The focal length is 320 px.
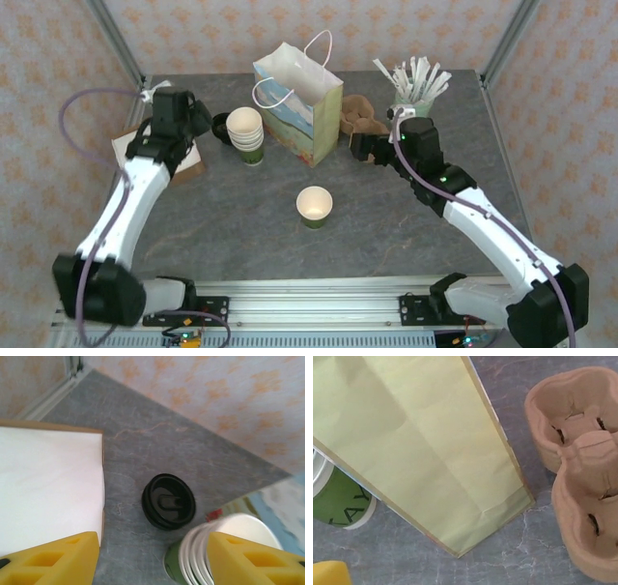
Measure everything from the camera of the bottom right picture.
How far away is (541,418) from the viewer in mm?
316

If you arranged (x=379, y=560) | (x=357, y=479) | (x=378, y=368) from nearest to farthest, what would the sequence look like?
(x=378, y=368) < (x=357, y=479) < (x=379, y=560)

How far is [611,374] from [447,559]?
26.9 cm

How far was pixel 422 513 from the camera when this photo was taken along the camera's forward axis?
28.2cm

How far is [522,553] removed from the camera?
336 mm

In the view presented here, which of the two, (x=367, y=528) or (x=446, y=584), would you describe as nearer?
(x=446, y=584)

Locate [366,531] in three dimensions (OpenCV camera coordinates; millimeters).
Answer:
(-128, 79, 437)

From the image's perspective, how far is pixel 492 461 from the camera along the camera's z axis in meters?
0.28

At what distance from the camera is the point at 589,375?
12.73 inches

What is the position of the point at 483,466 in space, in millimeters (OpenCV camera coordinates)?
(16, -4, 277)

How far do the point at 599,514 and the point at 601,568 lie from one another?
0.07 meters

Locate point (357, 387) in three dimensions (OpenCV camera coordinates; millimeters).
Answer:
(-60, -47, 185)

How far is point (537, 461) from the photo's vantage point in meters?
0.39

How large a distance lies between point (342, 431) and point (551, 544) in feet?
0.76

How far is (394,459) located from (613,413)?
218 millimetres

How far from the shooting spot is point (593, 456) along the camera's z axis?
0.27m

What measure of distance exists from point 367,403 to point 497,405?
296 mm

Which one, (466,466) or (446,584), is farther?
(446,584)

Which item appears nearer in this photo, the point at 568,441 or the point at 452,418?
the point at 452,418

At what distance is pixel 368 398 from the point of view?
192mm

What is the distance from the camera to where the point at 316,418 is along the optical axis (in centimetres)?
18.6

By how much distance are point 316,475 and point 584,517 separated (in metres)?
0.28

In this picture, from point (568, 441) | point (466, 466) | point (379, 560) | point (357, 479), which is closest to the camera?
point (357, 479)
